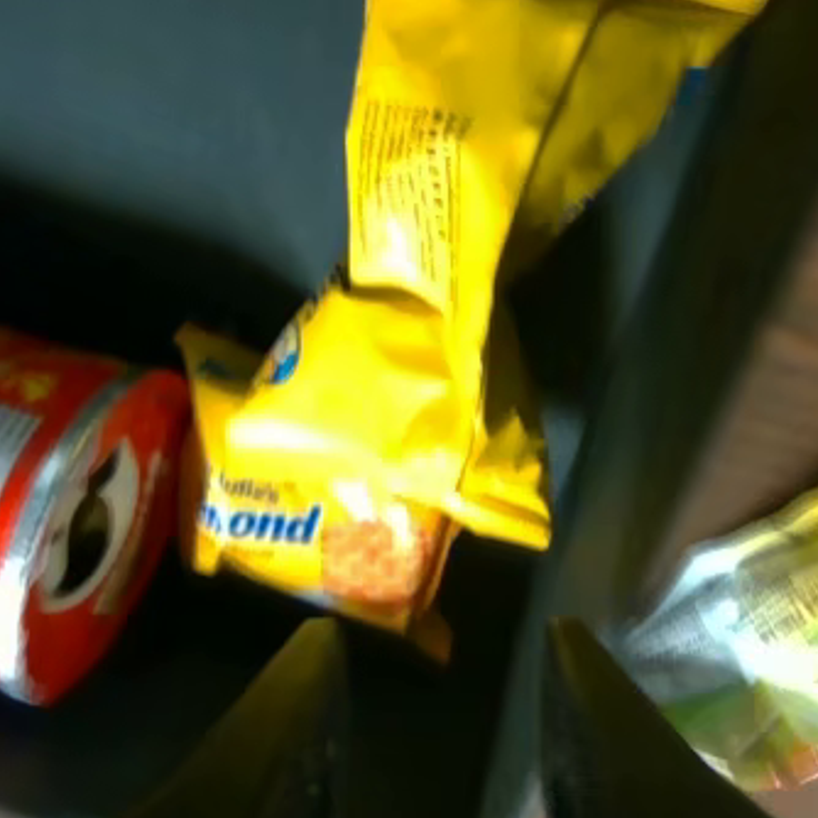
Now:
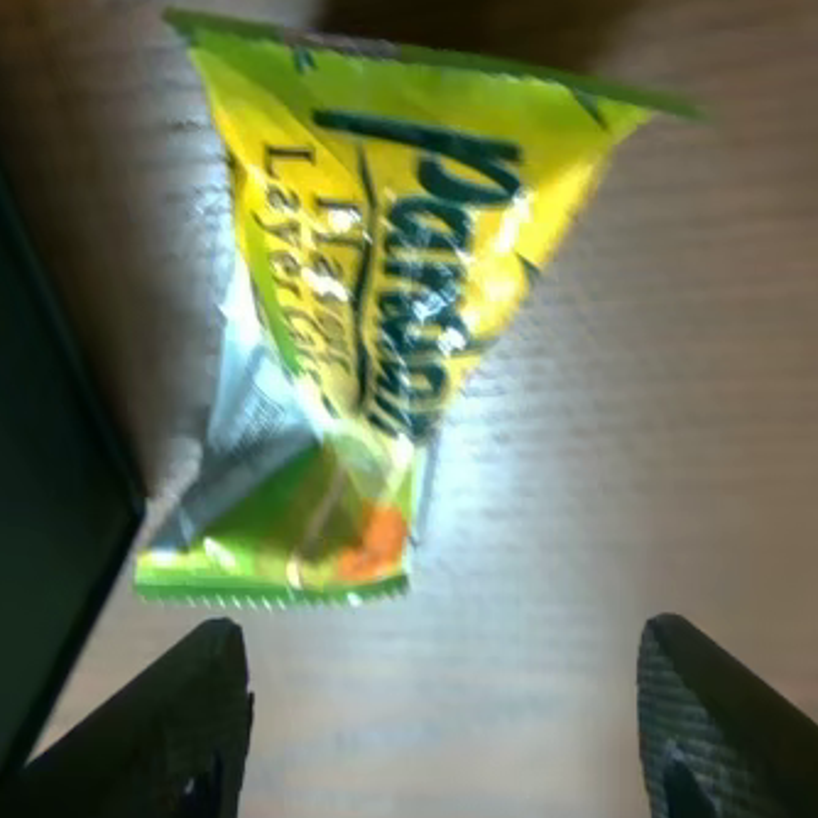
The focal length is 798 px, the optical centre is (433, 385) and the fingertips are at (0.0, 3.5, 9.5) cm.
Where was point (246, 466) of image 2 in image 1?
[665, 676]
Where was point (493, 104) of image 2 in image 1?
out of view
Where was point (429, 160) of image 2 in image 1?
out of view
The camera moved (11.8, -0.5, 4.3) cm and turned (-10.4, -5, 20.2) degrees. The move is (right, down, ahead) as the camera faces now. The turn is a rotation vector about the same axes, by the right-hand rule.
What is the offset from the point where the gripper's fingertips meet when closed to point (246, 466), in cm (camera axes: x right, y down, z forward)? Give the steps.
In image 1: (665, 676)
Lens distortion: small
Without the rotation = (665, 676) rotated by (10.4, 5, -20.2) degrees = (793, 422)
Parallax in x = 793 - 246 = 547 px
Pixels from centre = 793 - 433 = 360 px
Depth = (focal length × move right - pixels from centre × move ahead) / parallax = (798 × 11.8 - 360 × 4.3) / 547 = (9416.4 - 1548) / 547 = 7868.4 / 547 = 14.4 cm
Right of the camera = (x - centre x) × depth / focal length = (246 - 433) × 14.4 / 798 = -3.4 cm
Down from the camera = (y - centre y) × depth / focal length = (466 - 385) × 14.4 / 798 = 1.5 cm
Offset = (right, down, depth) - fingertips = (-3.4, 1.5, 14.4) - (0.0, 3.5, 9.5) = (-3.4, -2.0, 4.9) cm
If I closed now, would that point be between the fingertips? no
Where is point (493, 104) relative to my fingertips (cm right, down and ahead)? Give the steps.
In image 1: out of view, so can't triangulate
Estimated depth ≈ 8.6 cm
Right of the camera = (x - centre x) × depth / focal length = (493 - 433) × 8.6 / 798 = 0.6 cm
Down from the camera = (y - centre y) × depth / focal length = (104 - 385) × 8.6 / 798 = -3.0 cm
Offset = (right, down, depth) - fingertips = (0.6, -3.0, 8.6) - (0.0, 3.5, 9.5) = (0.6, -6.5, -0.9) cm
If I closed now, would that point be between the fingertips? no
